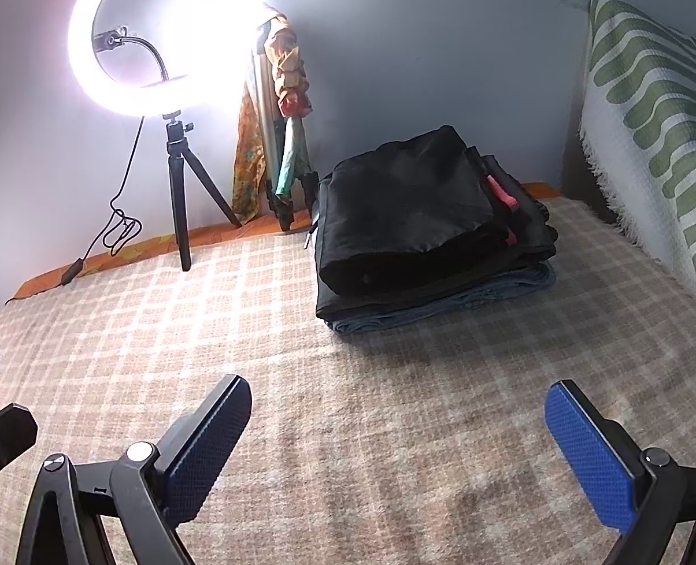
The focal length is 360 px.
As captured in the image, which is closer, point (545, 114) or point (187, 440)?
point (187, 440)

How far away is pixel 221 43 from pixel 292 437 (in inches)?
18.41

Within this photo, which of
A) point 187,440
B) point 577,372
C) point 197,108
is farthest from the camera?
point 197,108

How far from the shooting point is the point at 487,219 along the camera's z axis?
0.945 ft

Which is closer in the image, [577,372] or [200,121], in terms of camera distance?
[577,372]

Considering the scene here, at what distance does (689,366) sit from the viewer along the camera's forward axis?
238 mm

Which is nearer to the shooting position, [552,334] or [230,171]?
[552,334]

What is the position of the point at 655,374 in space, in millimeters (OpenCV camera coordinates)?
(285, 92, 242)

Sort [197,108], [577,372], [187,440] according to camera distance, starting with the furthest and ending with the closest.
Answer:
[197,108]
[577,372]
[187,440]

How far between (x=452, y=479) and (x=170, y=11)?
0.621 m

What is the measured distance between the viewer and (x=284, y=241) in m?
0.496

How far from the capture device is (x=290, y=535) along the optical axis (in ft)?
0.645

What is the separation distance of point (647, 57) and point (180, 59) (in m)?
0.689

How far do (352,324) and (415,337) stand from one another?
5.9 centimetres

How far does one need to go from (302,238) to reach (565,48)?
56.4 cm

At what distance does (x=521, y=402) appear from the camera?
0.251 m

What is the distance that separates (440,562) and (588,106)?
66.6 cm

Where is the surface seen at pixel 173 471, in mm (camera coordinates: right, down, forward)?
(-41, 43, 68)

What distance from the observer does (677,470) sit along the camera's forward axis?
47 mm

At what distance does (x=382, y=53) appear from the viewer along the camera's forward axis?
17.83 inches

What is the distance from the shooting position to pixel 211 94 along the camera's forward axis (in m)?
0.423

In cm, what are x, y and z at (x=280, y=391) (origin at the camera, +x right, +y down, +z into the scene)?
(-5.9, 9.2, 29.6)

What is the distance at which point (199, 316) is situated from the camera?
15.18 inches
